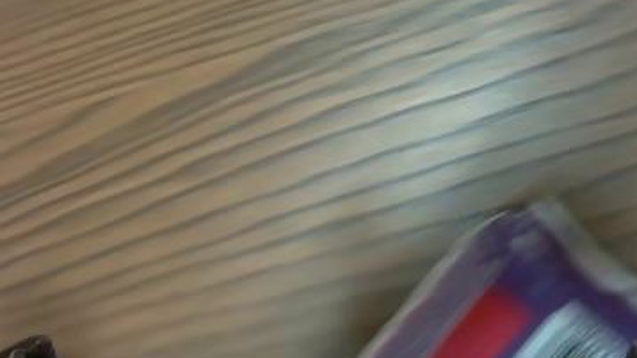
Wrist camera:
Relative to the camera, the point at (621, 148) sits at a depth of 179 mm.
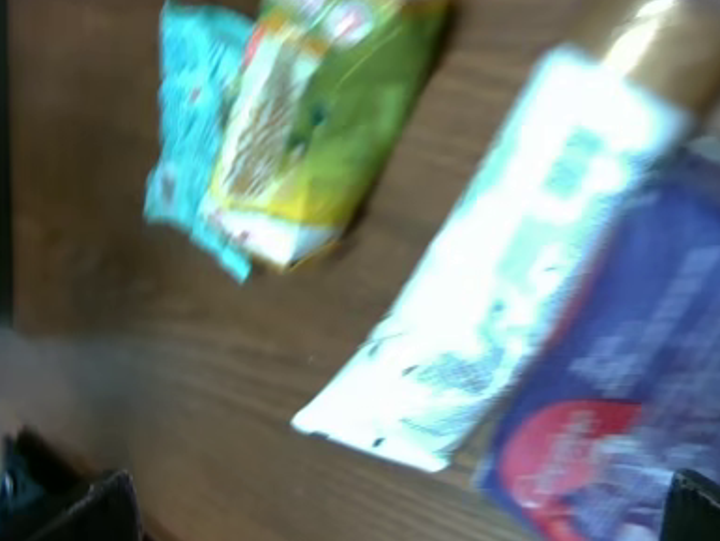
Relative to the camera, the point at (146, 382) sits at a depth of 430 mm.
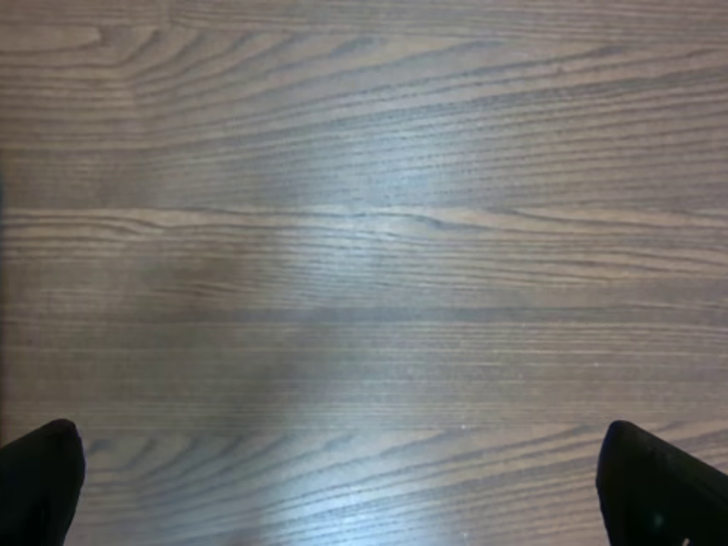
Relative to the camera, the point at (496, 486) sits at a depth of 378 mm.
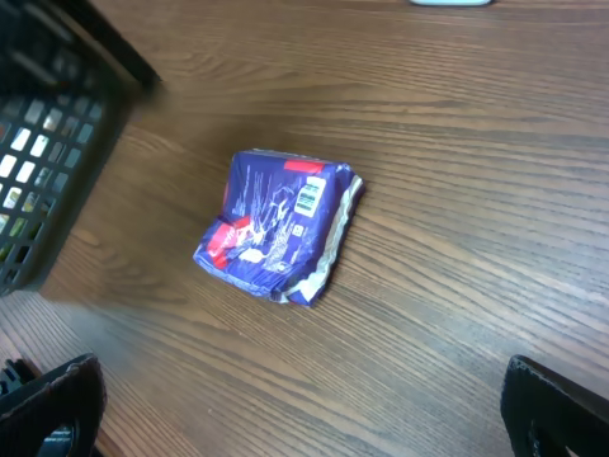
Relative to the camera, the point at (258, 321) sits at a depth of 412 mm.
